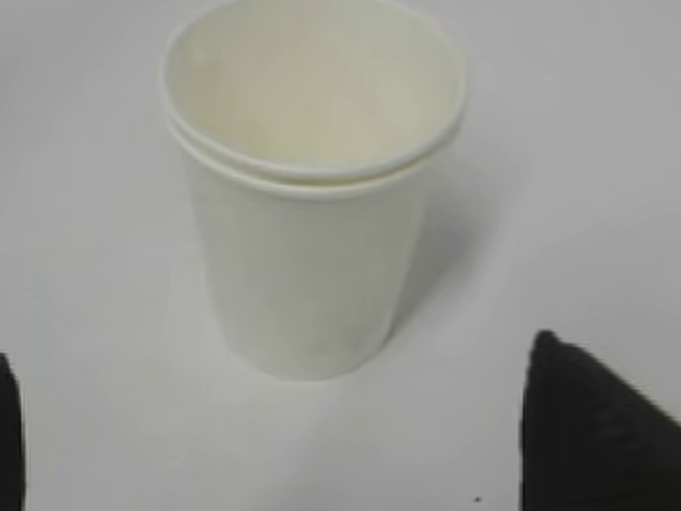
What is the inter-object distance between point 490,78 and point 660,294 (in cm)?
11.6

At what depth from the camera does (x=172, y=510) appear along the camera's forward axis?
0.797ft

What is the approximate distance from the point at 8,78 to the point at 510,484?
24.2 cm

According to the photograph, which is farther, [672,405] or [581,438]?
[672,405]

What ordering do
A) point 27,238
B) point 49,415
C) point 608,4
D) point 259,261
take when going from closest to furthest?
1. point 259,261
2. point 49,415
3. point 27,238
4. point 608,4

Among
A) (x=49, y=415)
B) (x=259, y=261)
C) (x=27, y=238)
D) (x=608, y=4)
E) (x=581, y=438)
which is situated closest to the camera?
(x=581, y=438)

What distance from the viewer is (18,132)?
0.34 meters

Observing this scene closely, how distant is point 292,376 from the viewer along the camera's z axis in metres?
0.27

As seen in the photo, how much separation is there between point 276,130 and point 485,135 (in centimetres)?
10.8

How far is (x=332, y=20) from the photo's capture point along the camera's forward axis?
0.25 metres

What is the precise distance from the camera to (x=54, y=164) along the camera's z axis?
32.8 cm

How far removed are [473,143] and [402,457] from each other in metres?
0.13

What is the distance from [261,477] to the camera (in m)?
0.25

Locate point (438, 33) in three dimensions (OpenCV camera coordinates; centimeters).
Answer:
(2.4, -5.5, 23.2)

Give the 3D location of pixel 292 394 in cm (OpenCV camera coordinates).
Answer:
(-1.4, 3.9, 26.9)

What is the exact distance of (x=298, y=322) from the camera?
24.6 centimetres

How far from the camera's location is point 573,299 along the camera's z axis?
11.66 inches

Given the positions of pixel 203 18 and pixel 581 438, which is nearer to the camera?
pixel 581 438

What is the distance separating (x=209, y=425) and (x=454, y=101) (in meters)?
0.11

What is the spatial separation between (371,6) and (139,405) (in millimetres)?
126

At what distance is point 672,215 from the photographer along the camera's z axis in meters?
0.32

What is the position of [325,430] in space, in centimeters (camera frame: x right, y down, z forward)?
(-0.4, 4.8, 26.1)
